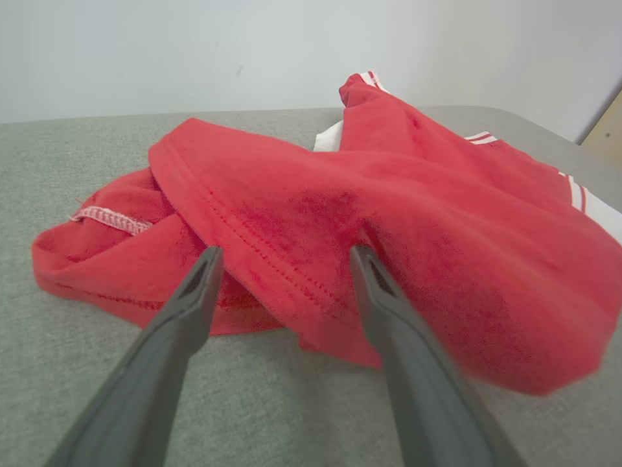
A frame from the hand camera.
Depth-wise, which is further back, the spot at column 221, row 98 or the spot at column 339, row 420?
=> The spot at column 221, row 98 is further.
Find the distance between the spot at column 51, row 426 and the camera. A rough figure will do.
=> Its depth is about 9 cm.
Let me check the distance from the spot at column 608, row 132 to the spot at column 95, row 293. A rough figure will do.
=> Straight line: 153 cm.
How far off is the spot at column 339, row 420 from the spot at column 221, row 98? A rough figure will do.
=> That's roughly 47 cm.
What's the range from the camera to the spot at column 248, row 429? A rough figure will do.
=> Depth: 11 cm.
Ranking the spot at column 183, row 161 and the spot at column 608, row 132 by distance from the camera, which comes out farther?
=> Probably the spot at column 608, row 132.
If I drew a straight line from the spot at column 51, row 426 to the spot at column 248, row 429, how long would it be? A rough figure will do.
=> Looks like 7 cm.
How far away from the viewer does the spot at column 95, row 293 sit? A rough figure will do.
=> Maybe 12 cm.
